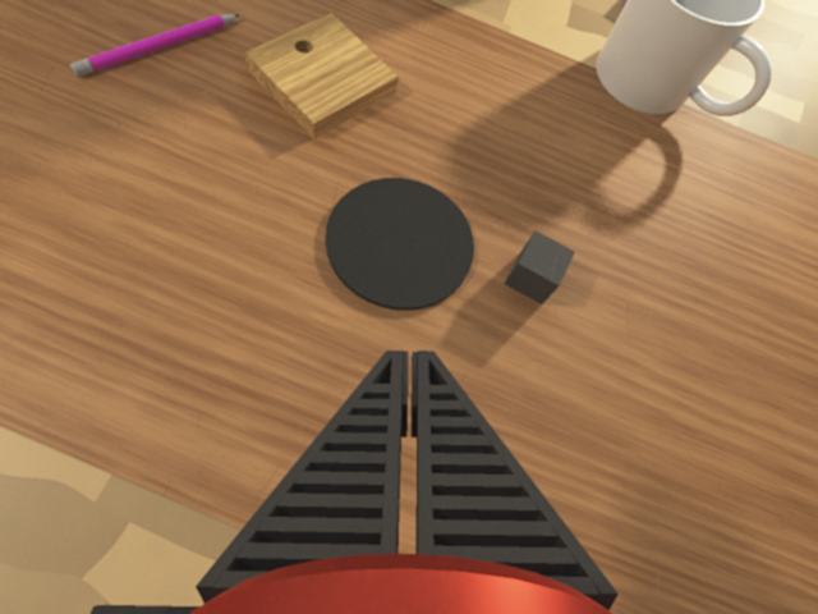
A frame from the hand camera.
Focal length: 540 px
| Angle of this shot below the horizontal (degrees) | 64 |
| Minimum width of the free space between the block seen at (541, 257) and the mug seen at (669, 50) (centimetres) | 17 |
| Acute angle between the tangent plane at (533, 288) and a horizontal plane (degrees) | 90 |
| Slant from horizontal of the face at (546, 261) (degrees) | 0 |
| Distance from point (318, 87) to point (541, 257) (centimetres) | 19 |
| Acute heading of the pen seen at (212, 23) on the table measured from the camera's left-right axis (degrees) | 37 |
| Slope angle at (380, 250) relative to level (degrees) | 0 |
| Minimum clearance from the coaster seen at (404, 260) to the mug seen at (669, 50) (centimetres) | 18 |
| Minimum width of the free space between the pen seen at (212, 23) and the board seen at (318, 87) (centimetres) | 4 |
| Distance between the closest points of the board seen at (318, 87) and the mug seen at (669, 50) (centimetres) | 17 |
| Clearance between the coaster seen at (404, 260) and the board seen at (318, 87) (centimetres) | 5 |
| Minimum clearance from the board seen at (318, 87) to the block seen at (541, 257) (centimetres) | 15 |
